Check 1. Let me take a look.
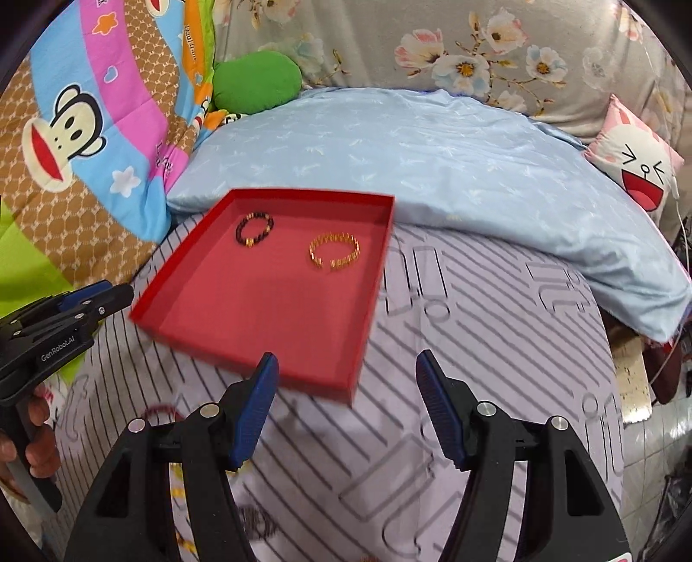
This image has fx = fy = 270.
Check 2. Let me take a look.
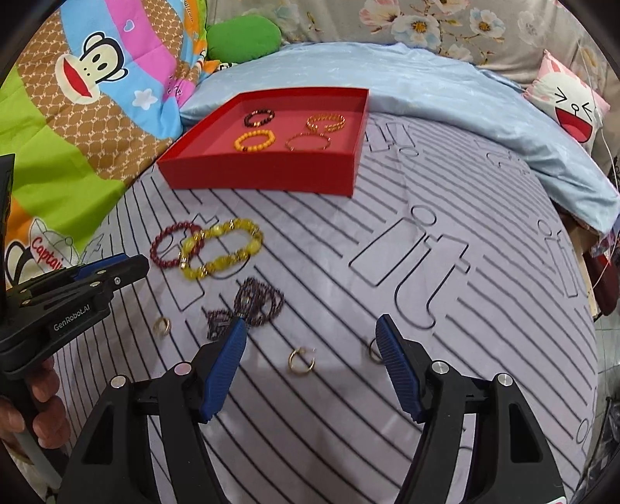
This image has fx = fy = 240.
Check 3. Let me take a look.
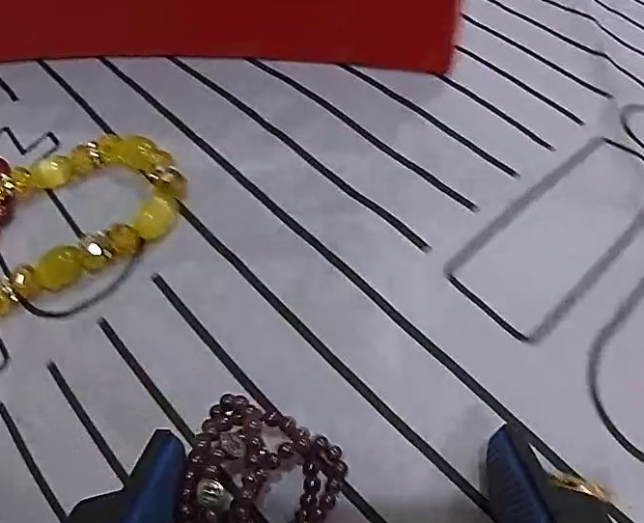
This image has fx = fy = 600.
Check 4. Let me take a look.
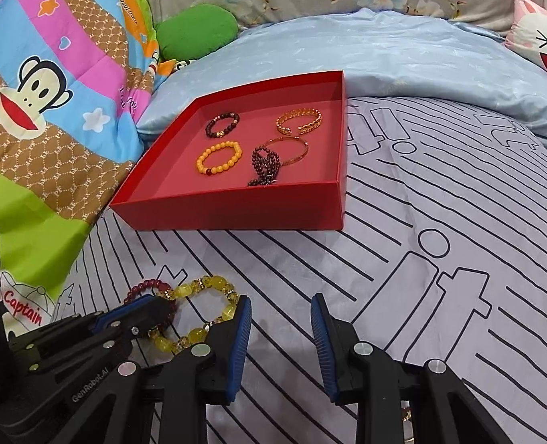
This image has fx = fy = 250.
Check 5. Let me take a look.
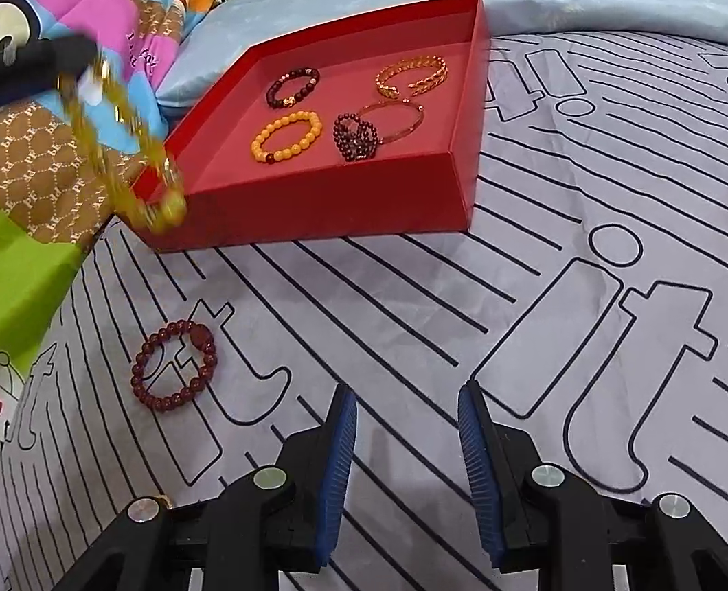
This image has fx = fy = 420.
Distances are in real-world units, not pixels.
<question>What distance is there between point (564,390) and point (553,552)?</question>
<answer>~4.0 in</answer>
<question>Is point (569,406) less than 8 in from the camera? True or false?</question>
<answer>True.</answer>
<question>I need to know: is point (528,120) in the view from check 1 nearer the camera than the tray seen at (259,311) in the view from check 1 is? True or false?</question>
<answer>False.</answer>
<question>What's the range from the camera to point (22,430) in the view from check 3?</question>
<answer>Maybe 5.3 in.</answer>
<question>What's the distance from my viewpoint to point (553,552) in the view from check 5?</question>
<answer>It's about 2.1 in away.</answer>
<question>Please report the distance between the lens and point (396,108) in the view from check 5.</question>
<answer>The camera is 11.5 in from point (396,108) in the view from check 5.</answer>
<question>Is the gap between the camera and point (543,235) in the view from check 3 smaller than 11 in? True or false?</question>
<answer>True.</answer>
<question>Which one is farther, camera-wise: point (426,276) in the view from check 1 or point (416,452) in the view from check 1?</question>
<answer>Point (426,276) in the view from check 1 is further.</answer>
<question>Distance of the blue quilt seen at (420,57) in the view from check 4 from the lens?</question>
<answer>That's 12.6 in.</answer>
